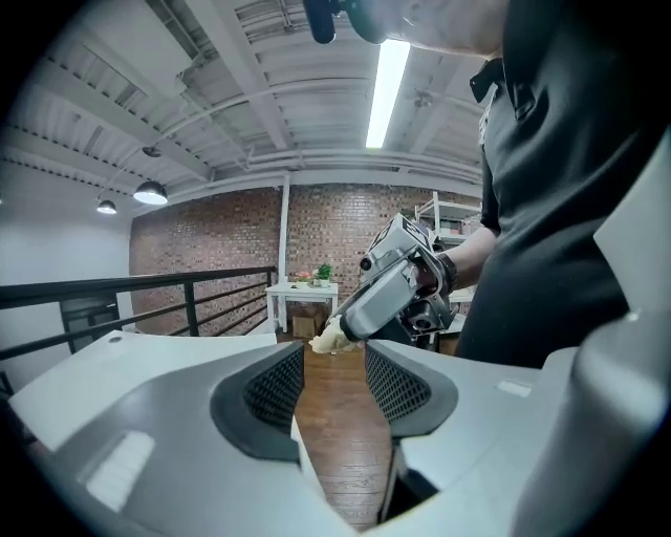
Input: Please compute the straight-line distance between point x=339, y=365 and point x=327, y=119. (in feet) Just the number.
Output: 10.1
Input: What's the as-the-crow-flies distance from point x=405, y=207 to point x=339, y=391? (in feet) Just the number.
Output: 8.9
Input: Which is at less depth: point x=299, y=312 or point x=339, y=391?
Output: point x=339, y=391
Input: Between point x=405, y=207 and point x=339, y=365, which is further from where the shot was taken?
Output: point x=405, y=207
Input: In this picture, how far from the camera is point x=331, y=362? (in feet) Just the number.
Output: 5.1
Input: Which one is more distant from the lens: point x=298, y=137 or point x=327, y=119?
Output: point x=298, y=137
